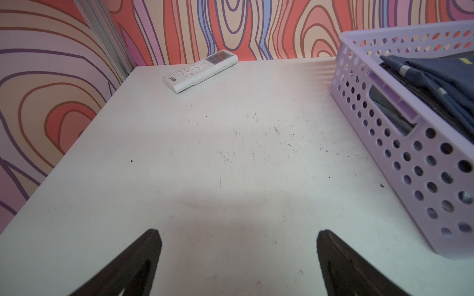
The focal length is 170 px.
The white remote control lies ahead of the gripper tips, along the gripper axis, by 29 centimetres.
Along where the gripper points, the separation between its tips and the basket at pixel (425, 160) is 6 centimetres.
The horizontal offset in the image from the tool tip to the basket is 16 centimetres right.
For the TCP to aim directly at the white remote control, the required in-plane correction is 8 centimetres left and 6 centimetres up.
